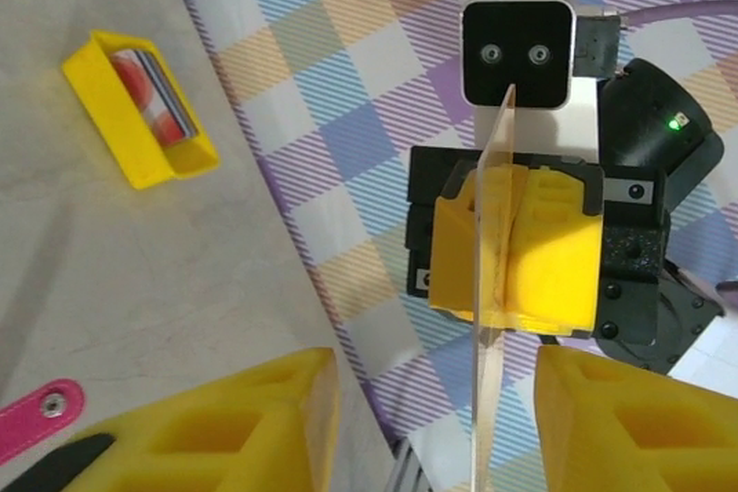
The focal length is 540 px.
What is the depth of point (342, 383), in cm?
63.8
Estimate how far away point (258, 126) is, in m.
0.803
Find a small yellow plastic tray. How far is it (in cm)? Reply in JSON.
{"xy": [149, 163], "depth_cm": 42.6}
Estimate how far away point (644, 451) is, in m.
0.059
